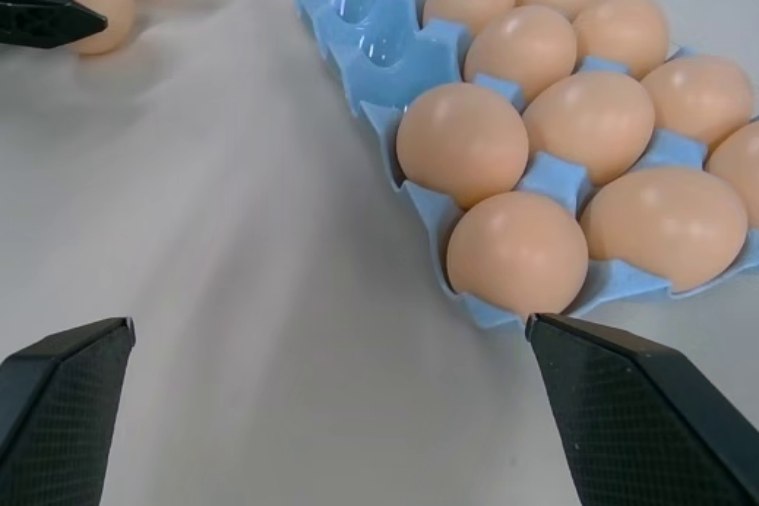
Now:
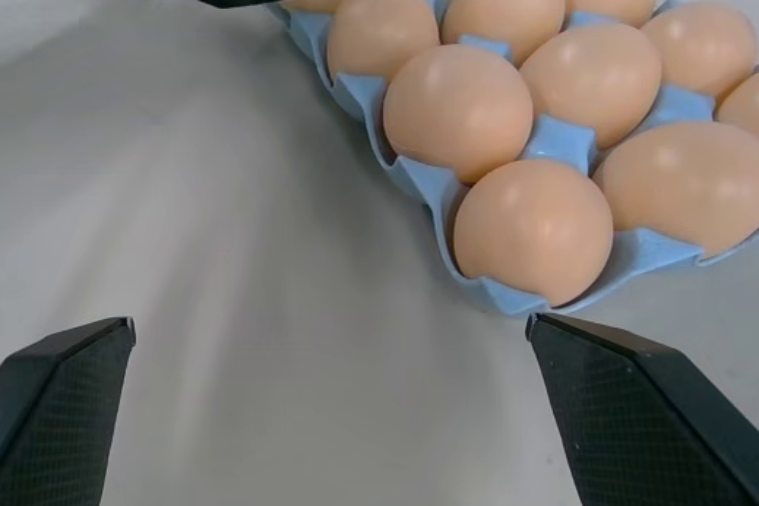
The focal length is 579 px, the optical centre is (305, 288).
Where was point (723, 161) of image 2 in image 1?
[695, 205]
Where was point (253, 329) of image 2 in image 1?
[264, 324]
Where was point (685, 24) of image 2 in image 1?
[685, 75]
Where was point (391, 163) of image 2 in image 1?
[399, 186]
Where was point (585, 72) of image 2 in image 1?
[583, 115]
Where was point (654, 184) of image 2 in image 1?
[633, 221]
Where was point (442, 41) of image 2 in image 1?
[462, 77]
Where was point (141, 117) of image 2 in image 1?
[185, 128]
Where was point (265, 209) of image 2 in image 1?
[287, 219]
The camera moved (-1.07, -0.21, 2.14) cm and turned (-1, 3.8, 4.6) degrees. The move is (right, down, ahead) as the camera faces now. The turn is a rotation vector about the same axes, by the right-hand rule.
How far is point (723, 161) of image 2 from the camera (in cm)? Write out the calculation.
In image 1: (695, 205)
Lens distortion: small
With the camera's turn undone = (695, 205) rotated by (1, -3.8, -4.6) degrees = (635, 170)
Parallax in x = 635 - 723 = -88 px
Pixels from centre = 635 - 305 = 330 px
Depth = (focal length × move right - pixels from centre × move ahead) / parallax = (579 × (-1.07) - 330 × 2.14) / (-88) = (-619.53 - 706.2) / (-88) = -1325.73 / (-88) = 15.1 cm
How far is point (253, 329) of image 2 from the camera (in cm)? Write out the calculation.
In image 1: (264, 324)
Lens distortion: small
With the camera's turn undone = (264, 324) rotated by (1, -3.8, -4.6) degrees = (228, 319)
Parallax in x = 228 - 253 = -25 px
Pixels from centre = 228 - 305 = -77 px
Depth = (focal length × move right - pixels from centre × move ahead) / parallax = (579 × (-1.07) - (-77) × 2.14) / (-25) = (-619.53 - (-164.78)) / (-25) = -454.75 / (-25) = 18.2 cm
